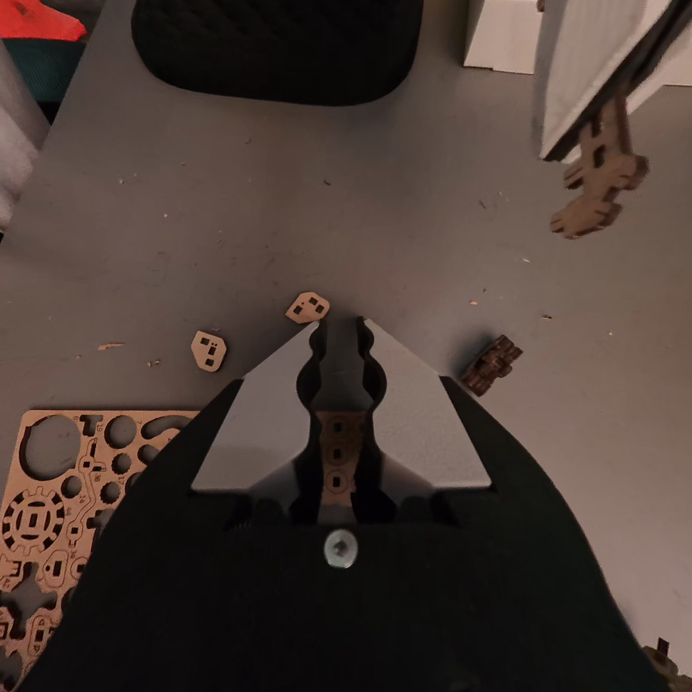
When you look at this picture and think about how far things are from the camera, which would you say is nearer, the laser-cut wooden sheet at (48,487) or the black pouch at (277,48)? The laser-cut wooden sheet
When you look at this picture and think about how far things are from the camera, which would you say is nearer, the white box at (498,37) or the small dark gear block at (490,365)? The small dark gear block
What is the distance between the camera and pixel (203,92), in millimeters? 190 millimeters
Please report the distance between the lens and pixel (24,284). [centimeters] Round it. 17 centimeters
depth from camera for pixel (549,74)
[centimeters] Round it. 6 centimeters
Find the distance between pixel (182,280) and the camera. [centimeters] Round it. 16 centimeters
